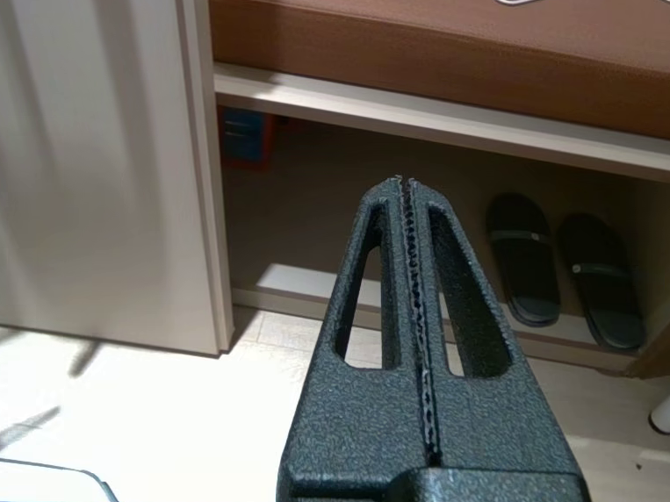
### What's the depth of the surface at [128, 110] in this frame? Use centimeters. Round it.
55 centimeters.

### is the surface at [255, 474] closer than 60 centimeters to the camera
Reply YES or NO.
NO.

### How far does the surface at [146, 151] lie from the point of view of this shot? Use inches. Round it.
23 inches.

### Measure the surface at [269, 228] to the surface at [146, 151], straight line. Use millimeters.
408 millimeters.

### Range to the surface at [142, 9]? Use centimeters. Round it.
47 centimeters.

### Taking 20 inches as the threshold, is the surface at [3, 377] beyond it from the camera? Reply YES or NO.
YES.

